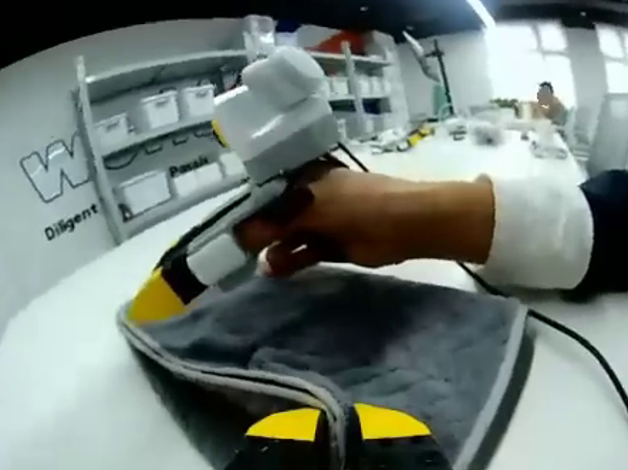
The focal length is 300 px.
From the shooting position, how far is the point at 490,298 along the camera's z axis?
0.177m

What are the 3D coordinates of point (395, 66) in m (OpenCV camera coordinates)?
(1.385, -3.077, 4.667)

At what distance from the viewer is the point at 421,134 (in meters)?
1.300

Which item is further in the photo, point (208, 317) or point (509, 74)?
point (509, 74)

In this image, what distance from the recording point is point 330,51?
3.933 metres

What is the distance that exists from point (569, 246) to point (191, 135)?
307.6cm

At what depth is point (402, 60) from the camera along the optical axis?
4.823 metres

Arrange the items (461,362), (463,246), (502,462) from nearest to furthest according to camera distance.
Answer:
(502,462) → (461,362) → (463,246)

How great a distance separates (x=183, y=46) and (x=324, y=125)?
3.328 metres

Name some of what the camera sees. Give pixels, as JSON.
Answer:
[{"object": "smooth white table", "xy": [71, 416]}]

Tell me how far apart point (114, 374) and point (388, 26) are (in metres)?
5.668

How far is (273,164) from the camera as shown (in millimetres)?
173

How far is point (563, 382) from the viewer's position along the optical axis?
4.55 inches

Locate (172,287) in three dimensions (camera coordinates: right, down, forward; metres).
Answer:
(-0.090, 0.031, 0.174)

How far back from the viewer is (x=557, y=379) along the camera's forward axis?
0.393 feet

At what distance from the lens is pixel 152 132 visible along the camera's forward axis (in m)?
1.844

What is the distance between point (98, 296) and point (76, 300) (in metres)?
0.105

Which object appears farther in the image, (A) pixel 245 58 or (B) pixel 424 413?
(A) pixel 245 58
